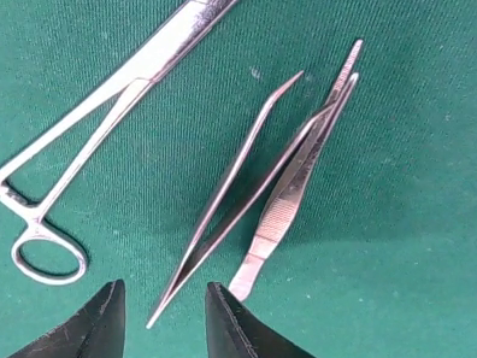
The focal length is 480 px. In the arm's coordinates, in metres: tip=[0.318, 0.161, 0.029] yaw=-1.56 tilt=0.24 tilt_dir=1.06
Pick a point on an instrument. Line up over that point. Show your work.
Instrument: pixel (195, 18)
Where the gripper would land: (176, 251)
Gap right in the image: about 0.005 m
Gap up in the image: about 0.079 m
Image right, in the arm's axes = (cos(yaw), sin(yaw)) = (cos(-1.56), sin(-1.56)) = (0.011, -1.000)
Image up, in the arm's axes = (-sin(yaw), cos(yaw)) = (1.000, 0.011)
Move = gap right * image right + gap up * image up = 0.005 * (0.011, -1.000) + 0.079 * (1.000, 0.011) = (0.079, -0.004) m
Target = tip + move = (0.318, 0.161) + (0.079, -0.004) = (0.397, 0.157) m
Distance to move = sqrt(0.079^2 + (-0.004)^2) = 0.079 m
Lined up before the move (within 0.02 m)? 0.079 >= 0.02, so no
